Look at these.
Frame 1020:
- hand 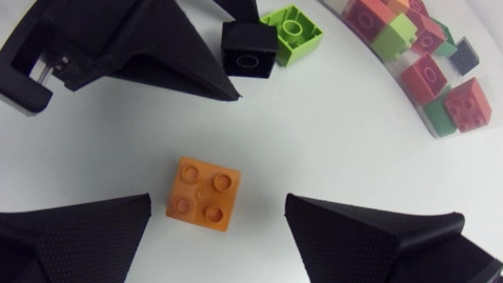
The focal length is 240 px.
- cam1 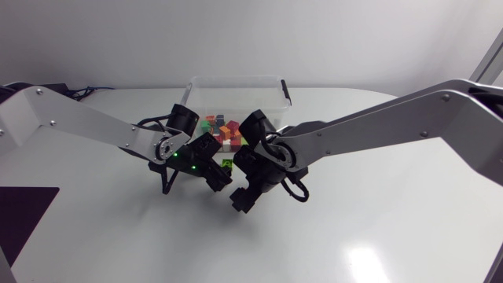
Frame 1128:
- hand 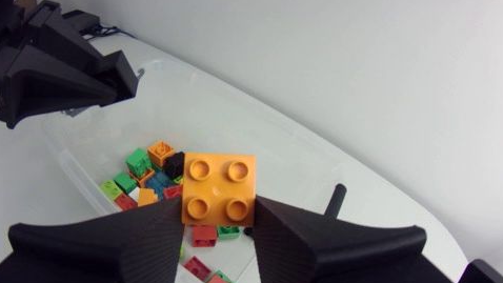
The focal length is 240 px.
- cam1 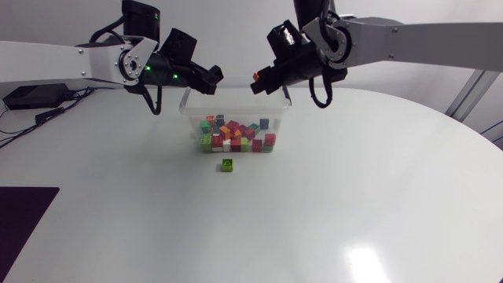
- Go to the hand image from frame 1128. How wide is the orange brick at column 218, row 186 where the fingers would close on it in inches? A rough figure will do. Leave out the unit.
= 1
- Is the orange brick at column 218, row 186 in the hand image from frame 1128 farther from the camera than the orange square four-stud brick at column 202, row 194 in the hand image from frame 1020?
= no
